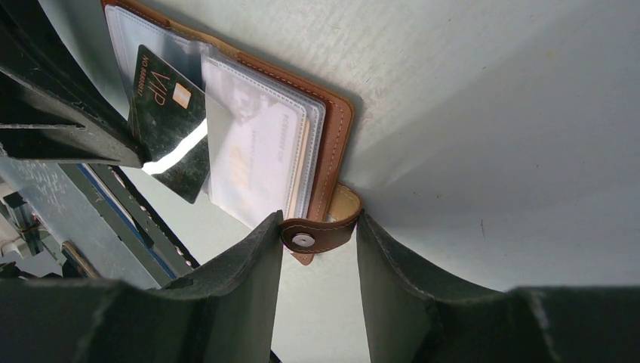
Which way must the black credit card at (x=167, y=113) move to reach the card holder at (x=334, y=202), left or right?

Right.

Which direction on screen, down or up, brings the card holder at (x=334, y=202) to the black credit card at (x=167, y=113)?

Up.

